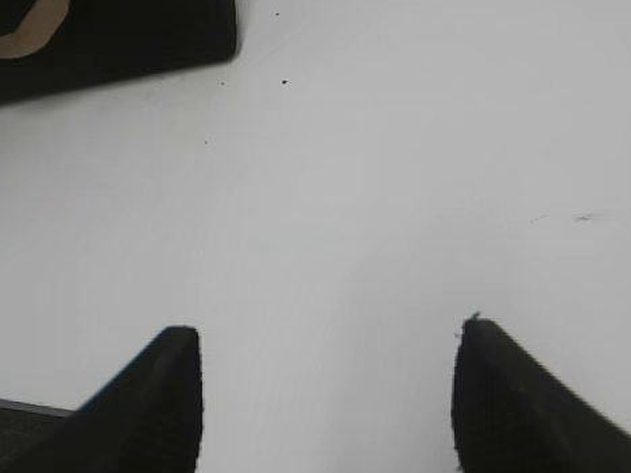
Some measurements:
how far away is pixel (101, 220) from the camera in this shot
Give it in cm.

40.2 centimeters.

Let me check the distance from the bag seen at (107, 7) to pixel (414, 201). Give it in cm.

21.8 centimeters.

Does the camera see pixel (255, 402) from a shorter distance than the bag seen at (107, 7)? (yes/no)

Yes.

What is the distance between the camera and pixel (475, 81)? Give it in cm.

44.5 centimeters.

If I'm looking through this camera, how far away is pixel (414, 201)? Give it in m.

0.391 meters.

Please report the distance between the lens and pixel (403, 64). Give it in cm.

45.8 centimeters.

